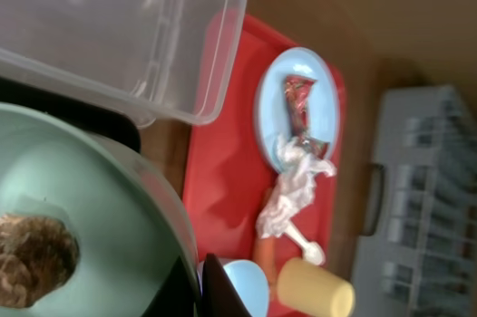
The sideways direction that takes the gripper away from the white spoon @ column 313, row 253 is left.
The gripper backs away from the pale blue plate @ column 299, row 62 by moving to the left.
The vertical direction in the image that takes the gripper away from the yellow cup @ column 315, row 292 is up.
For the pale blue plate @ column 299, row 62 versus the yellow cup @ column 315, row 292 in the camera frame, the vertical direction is up.
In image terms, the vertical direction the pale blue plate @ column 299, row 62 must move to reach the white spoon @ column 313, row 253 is down.
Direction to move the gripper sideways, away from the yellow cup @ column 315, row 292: left.
